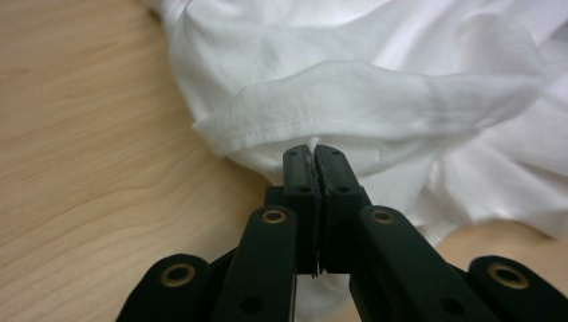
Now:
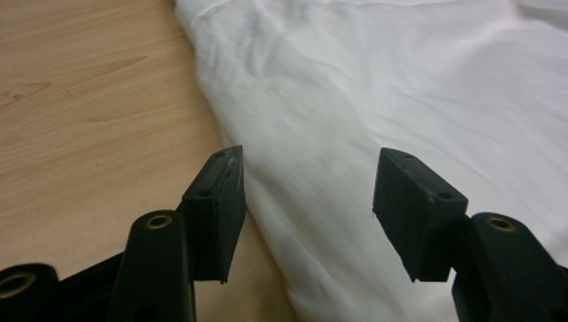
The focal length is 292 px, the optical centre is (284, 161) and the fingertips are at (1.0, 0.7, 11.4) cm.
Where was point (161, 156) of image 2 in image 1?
[135, 122]
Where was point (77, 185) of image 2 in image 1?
[58, 150]
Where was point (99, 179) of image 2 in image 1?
[79, 144]
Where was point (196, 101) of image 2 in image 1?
[163, 76]
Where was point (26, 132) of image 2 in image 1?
[7, 110]
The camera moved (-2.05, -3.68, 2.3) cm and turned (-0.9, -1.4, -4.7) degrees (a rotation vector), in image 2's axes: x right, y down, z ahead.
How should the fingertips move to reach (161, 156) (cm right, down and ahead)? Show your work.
Same point in image 1: (135, 122)
Lens distortion: small
With the camera's turn undone = (135, 122) rotated by (0.9, 1.4, 4.7) degrees = (147, 106)
Disparity in y = 106 - 156 = -50 px
Pixels from centre = 106 - 161 = -55 px
Depth = (focal length · move down - pixels from centre · move ahead) / disparity = (292 · (-3.68) - (-55) · 2.3) / (-50) = (-1074.56 - (-126.5)) / (-50) = -948.06 / (-50) = 19.0 cm
Right of the camera = (x - centre x) · depth / focal length = (161 - 284) · 19.0 / 292 = -8.0 cm
Down from the camera = (y - centre y) · depth / focal length = (156 - 161) · 19.0 / 292 = -0.3 cm
Offset = (right, down, depth) - fingertips = (-8.0, -0.3, 19.0) - (1.0, 0.7, 11.4) = (-9.0, -1.0, 7.6) cm
Would the fingertips close on that exact spot? no
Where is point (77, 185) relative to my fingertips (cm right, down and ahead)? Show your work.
Same point in image 1: (58, 150)
Lens distortion: small
With the camera's turn undone = (58, 150) rotated by (0.9, 1.4, 4.7) degrees = (71, 128)
Disparity in y = 128 - 185 = -57 px
Pixels from centre = 128 - 161 = -33 px
Depth = (focal length · move down - pixels from centre · move ahead) / disparity = (292 · (-3.68) - (-33) · 2.3) / (-57) = (-1074.56 - (-75.9)) / (-57) = -998.66 / (-57) = 17.5 cm
Right of the camera ≈ -12.6 cm
Down from the camera ≈ 1.5 cm
Offset = (right, down, depth) - fingertips = (-12.6, 1.5, 17.5) - (1.0, 0.7, 11.4) = (-13.6, 0.8, 6.1) cm
Would the fingertips close on that exact spot? no
